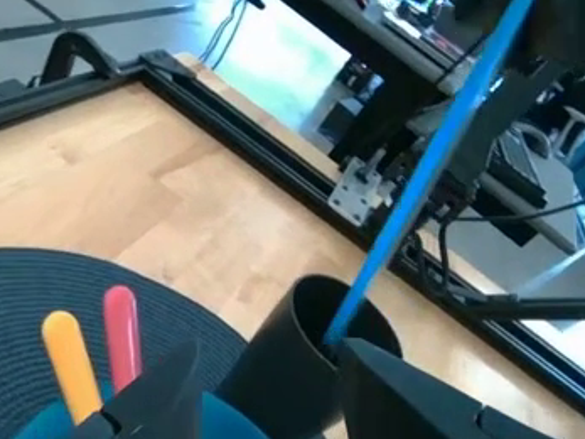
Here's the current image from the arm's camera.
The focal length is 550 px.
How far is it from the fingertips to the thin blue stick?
0.179m
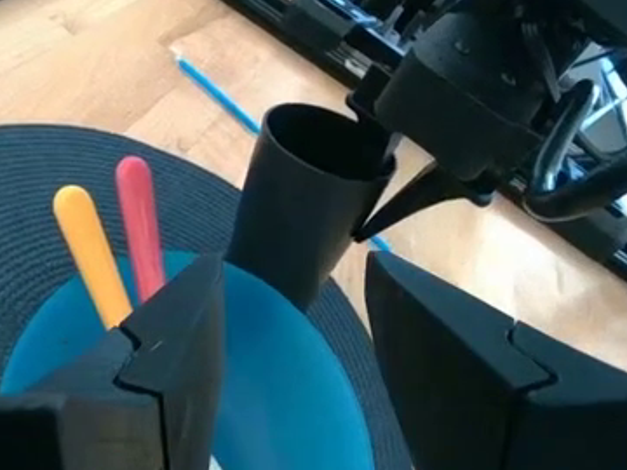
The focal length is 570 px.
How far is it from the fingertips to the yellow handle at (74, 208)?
0.162m
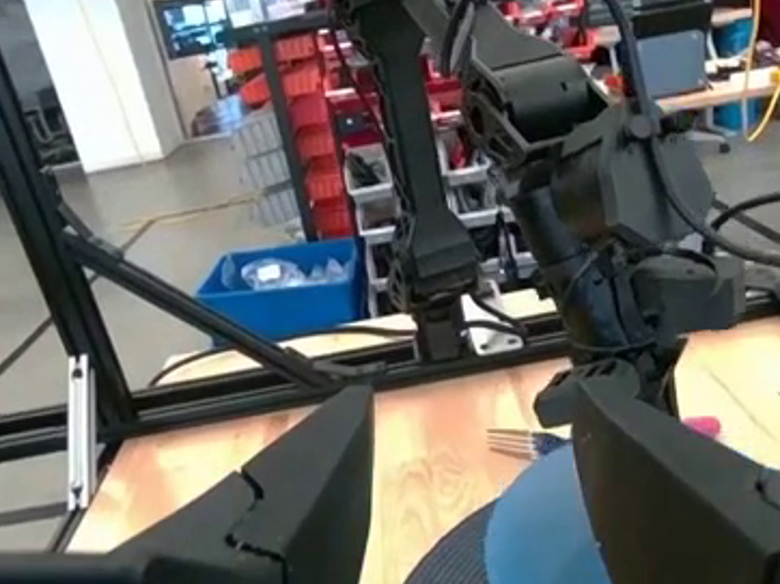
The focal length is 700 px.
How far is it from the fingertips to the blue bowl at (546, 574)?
0.377m
